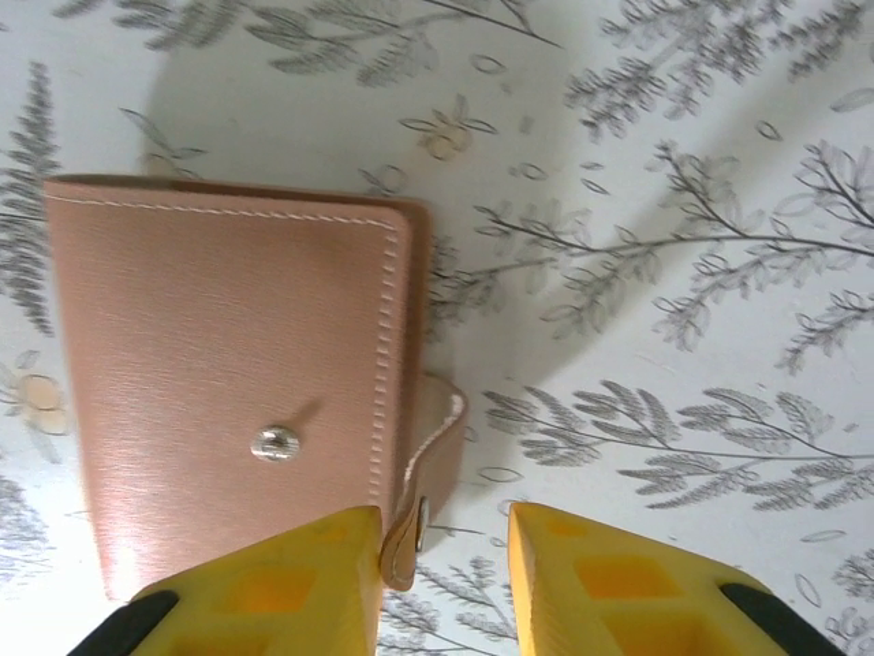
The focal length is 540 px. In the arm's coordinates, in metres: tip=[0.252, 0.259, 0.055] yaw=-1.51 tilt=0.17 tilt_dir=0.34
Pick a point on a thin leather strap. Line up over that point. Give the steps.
Thin leather strap: pixel (441, 417)
Spot straight below the gripper: (452, 426)
Gap right in the picture ~ -0.003 m
Gap up in the picture ~ 0.002 m
Picture right, in the arm's axes = (cos(yaw), sin(yaw)) = (cos(-1.51), sin(-1.51)) = (0.061, -0.998)
Picture up, in the arm's axes = (-sin(yaw), cos(yaw)) = (0.998, 0.061)
Move = gap right * picture right + gap up * picture up = -0.003 * (0.061, -0.998) + 0.002 * (0.998, 0.061) = (0.002, 0.003) m
Goal = tip + move = (0.252, 0.259) + (0.002, 0.003) = (0.254, 0.262) m
Length of the move = sqrt(0.002**2 + 0.003**2) = 0.004 m
Lined up before the move (within 0.02 m)? 0.004 < 0.02, so yes
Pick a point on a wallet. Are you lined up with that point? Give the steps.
Wallet: pixel (256, 399)
Spot straight below the gripper: (452, 426)
Gap right in the picture ~ -0.041 m
Gap up in the picture ~ 0.016 m
Picture right, in the arm's axes = (cos(yaw), sin(yaw)) = (cos(-1.51), sin(-1.51)) = (0.061, -0.998)
Picture up, in the arm's axes = (-sin(yaw), cos(yaw)) = (0.998, 0.061)
Move = gap right * picture right + gap up * picture up = -0.041 * (0.061, -0.998) + 0.016 * (0.998, 0.061) = (0.013, 0.042) m
Goal = tip + move = (0.252, 0.259) + (0.013, 0.042) = (0.265, 0.301) m
Length of the move = sqrt(0.013**2 + 0.042**2) = 0.044 m
Lined up (within 0.02 m)? 0.044 >= 0.02, so no
